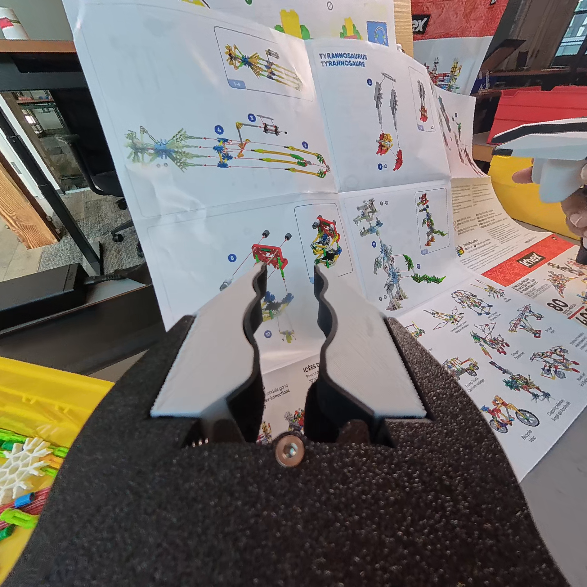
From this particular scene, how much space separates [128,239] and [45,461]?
2.14 m

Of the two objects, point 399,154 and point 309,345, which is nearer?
point 309,345

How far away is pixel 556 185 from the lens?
0.23m

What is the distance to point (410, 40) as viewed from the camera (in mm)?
306

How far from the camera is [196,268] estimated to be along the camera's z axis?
0.20 m

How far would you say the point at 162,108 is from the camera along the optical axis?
0.590 ft

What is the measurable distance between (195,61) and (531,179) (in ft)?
1.19

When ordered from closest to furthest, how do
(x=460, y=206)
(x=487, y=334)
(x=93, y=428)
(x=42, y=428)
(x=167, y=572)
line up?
(x=167, y=572), (x=93, y=428), (x=42, y=428), (x=487, y=334), (x=460, y=206)

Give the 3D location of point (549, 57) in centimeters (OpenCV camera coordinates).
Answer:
(366.3, -337.1, 353.2)

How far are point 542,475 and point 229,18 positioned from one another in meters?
0.41

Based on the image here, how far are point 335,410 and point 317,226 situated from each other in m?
0.19

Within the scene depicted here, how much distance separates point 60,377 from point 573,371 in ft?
1.24

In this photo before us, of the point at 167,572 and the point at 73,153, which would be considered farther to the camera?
the point at 73,153

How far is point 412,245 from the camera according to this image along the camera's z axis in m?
0.30

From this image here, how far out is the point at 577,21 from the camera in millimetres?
3311

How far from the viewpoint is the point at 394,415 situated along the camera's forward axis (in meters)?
0.06

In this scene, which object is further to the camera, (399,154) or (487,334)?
(399,154)

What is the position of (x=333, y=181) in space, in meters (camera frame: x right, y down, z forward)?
(0.041, -0.111, 0.247)

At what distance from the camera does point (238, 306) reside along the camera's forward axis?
10.1cm

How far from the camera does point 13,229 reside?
1.72 m

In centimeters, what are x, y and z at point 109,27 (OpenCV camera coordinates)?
(-12.1, -17.6, 16.5)

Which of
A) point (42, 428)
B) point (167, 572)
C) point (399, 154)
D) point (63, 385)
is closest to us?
point (167, 572)

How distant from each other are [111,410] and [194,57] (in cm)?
24.1
